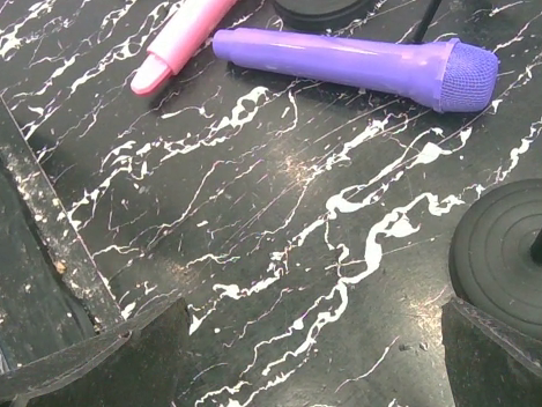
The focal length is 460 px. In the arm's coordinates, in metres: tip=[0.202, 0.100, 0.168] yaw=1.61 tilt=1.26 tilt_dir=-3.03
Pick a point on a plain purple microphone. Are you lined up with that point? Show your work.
Plain purple microphone: at (448, 76)
Going straight down, the gripper lands at: (366, 370)
Error right in the picture ≈ 0.067 m
Error up in the picture ≈ 0.184 m
Picture right, in the arm's axes = (cos(yaw), sin(yaw)) = (cos(1.61), sin(1.61)) = (-0.039, 0.999)
Picture up, in the arm's axes = (-sin(yaw), cos(yaw)) = (-0.999, -0.039)
Move = error right · picture right + error up · picture up = 0.067 · (-0.039, 0.999) + 0.184 · (-0.999, -0.039) = (-0.186, 0.060) m
Target = tip + move = (0.202, 0.100) + (-0.186, 0.060) = (0.016, 0.160) m
Length of the move = √((-0.186)² + 0.060²) = 0.195 m
Lined up (within 0.02 m)? 0.195 ≥ 0.02, so no
